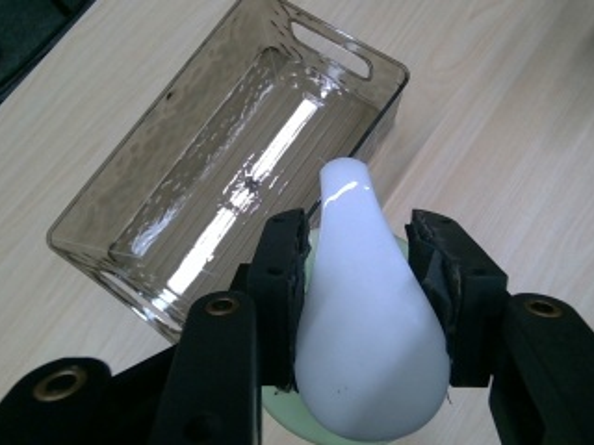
I want to know how far the point at column 533, row 349 is from the camera.
Answer:
58 mm.
I want to know how far the empty bin at column 236, row 177 is from the camera.
Answer:
377 mm.
I want to know how far the point at column 104, row 47 is from the camera.
Answer:
429 mm.
I want to know how far the point at column 82, row 319 is from the camera.
Answer:
366 mm.
I want to know how far the point at column 127, row 258 is from the camera.
Answer:
372 mm.
